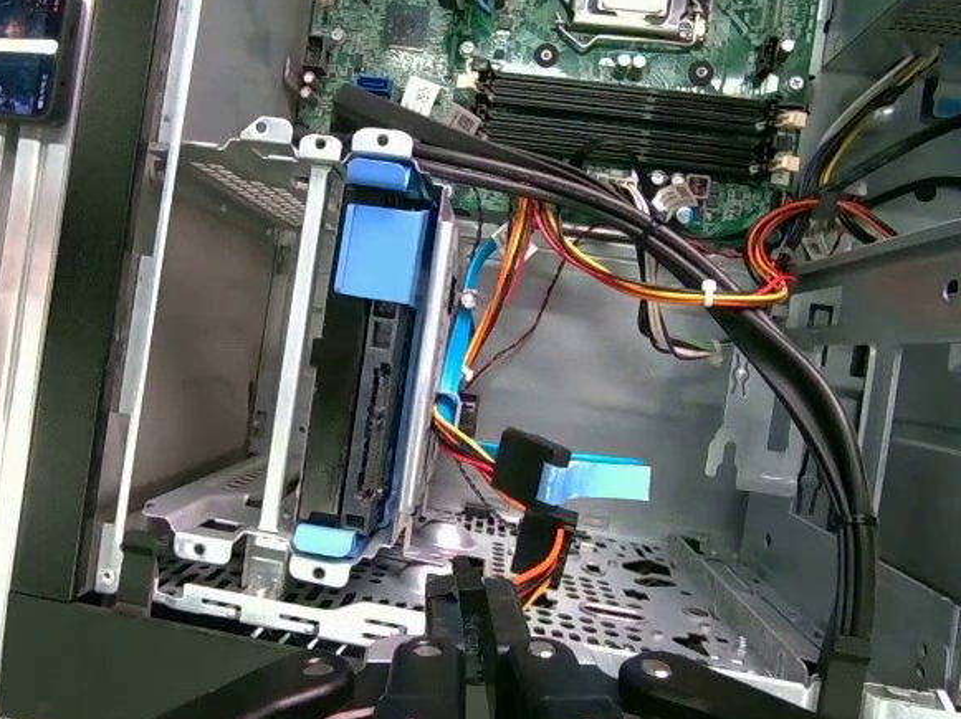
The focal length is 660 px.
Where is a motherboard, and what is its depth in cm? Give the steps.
Location: (606, 57)
Edge pixels: (298, 90), (806, 90)
Span in the image = 806 - 298 = 508 px
Real span ~ 24.3 cm
Distance = focal length * real span / span in the image = 660 * 24.3 / 508 = 31.6 cm
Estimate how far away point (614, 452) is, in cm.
32.9
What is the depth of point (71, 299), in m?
0.17
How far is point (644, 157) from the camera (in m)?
0.31
